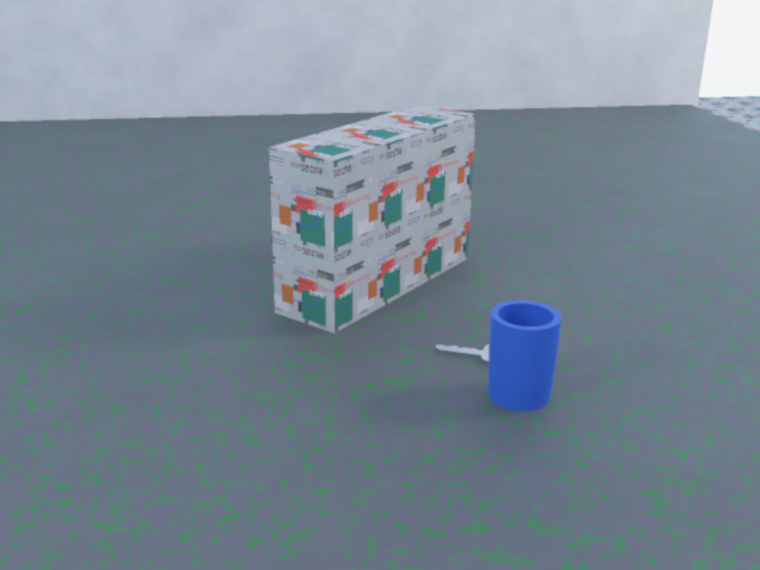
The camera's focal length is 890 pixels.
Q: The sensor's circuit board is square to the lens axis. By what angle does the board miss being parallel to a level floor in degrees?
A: 67°
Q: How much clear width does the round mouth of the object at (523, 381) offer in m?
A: 0.03 meters
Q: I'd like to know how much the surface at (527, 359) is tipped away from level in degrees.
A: 89°
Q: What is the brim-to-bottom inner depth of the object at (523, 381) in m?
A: 0.05 meters
